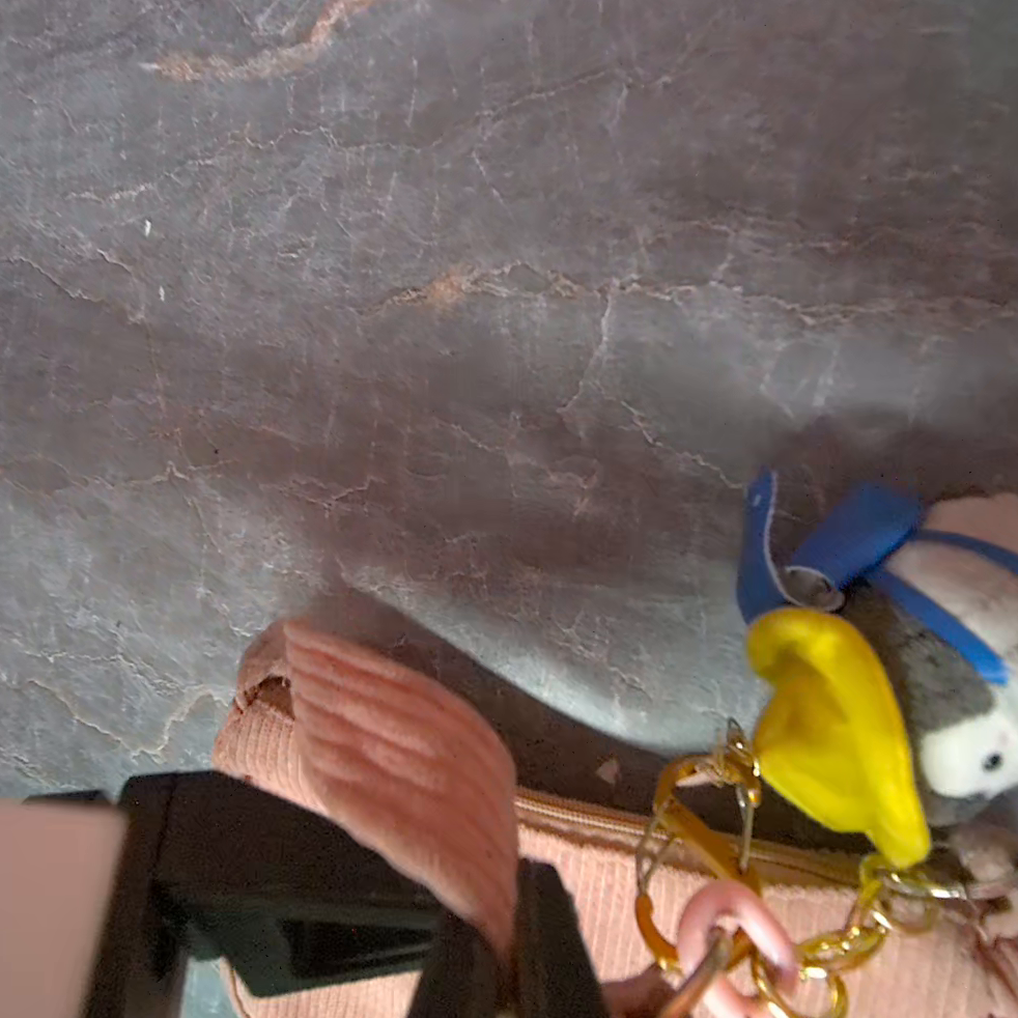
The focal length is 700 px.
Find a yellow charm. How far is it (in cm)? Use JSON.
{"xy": [831, 744], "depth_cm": 15.0}
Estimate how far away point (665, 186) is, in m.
0.222
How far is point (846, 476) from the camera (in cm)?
20.5
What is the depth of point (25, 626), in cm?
35.7
